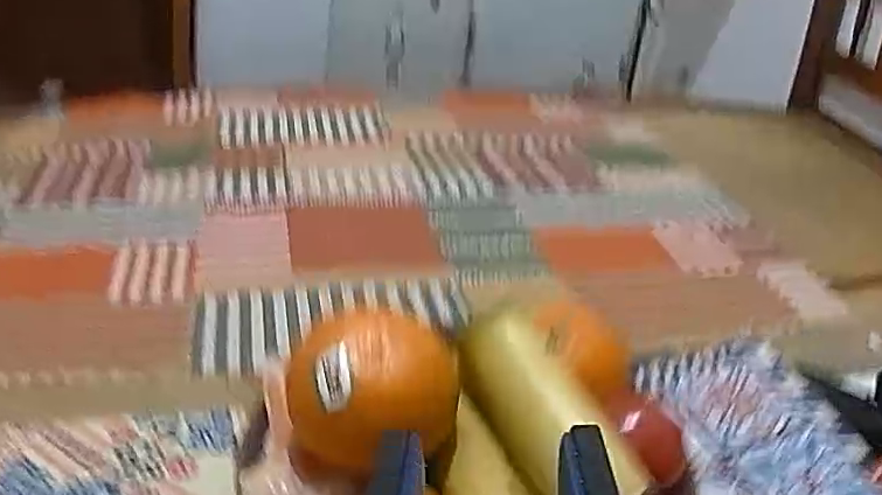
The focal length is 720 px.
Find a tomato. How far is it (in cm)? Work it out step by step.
Pixel: (640, 418)
Edges: (624, 393), (683, 478)
Span in pixels = sqrt((683 - 624)^2 + (478 - 393)^2) = 103 px
Physical span ≈ 4.3 cm
Depth = focal length * physical span / span in pixels = 720 * 4.3 / 103 = 30.1 cm
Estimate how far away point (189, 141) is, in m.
1.05
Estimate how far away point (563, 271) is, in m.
0.85
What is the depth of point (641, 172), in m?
1.17
